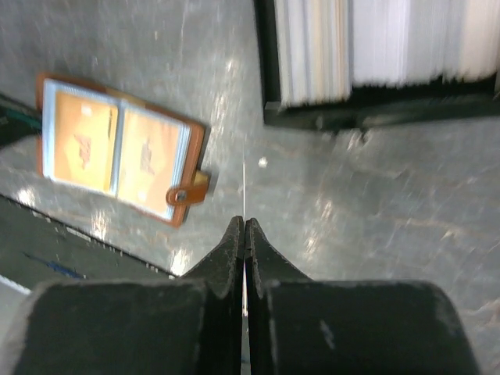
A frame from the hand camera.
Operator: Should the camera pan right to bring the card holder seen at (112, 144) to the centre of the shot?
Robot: No.
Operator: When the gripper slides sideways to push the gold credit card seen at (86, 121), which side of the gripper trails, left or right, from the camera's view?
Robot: Right.
